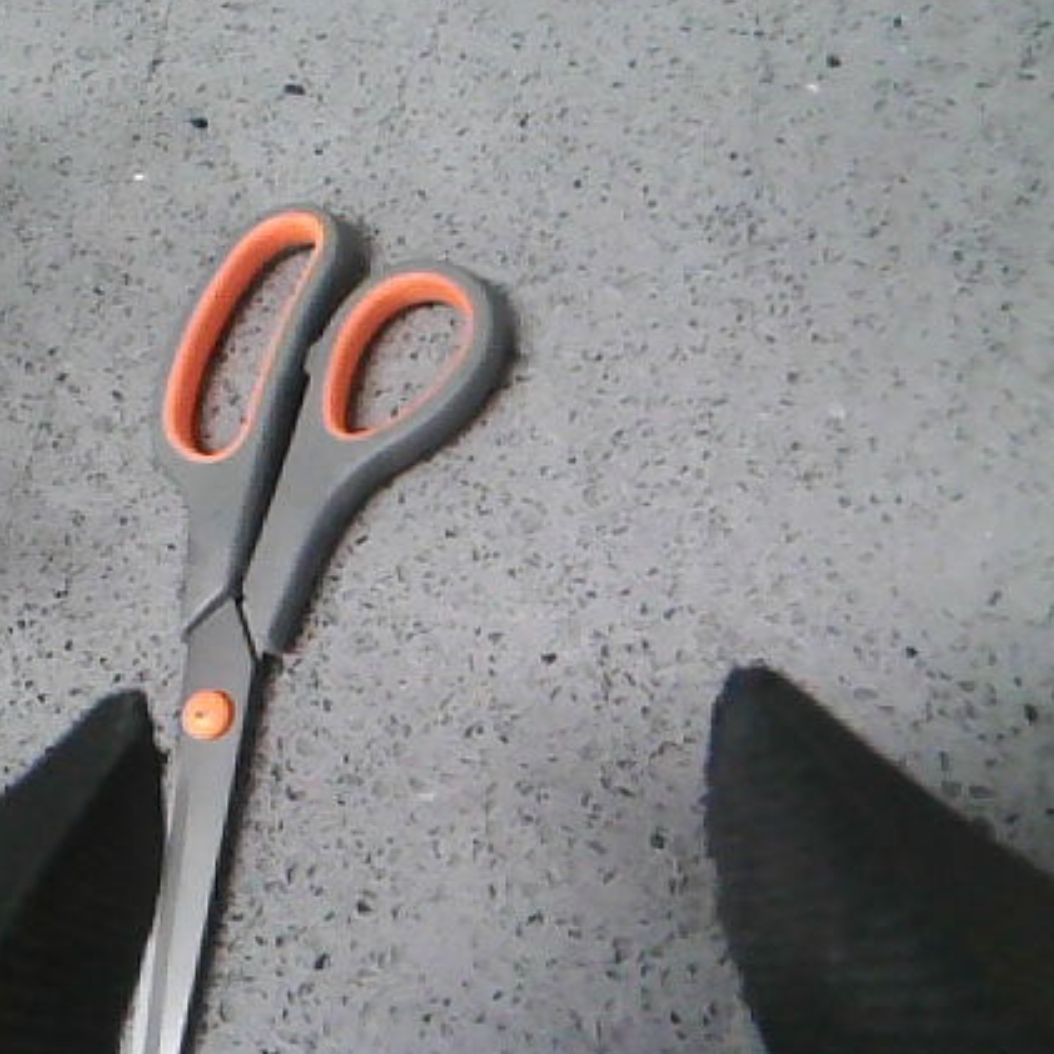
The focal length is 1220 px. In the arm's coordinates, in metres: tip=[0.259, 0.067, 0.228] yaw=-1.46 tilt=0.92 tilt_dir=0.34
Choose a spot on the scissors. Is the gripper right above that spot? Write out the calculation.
Scissors: pixel (274, 496)
Spot straight below the gripper: (642, 940)
Error right in the picture ≈ -0.065 m
Error up in the picture ≈ 0.090 m
Picture right, in the arm's axes = (cos(yaw), sin(yaw)) = (cos(-1.46), sin(-1.46)) = (0.111, -0.994)
Picture up, in the arm's axes = (-sin(yaw), cos(yaw)) = (0.994, 0.111)
Move = error right × picture right + error up × picture up = -0.065 × (0.111, -0.994) + 0.090 × (0.994, 0.111) = (0.082, 0.075) m
New position = tip + move = (0.259, 0.067) + (0.082, 0.075) = (0.341, 0.142) m
Length of the move = √(0.082² + 0.075²) = 0.111 m
Lined up (within 0.02 m)? 0.111 ≥ 0.02, so no
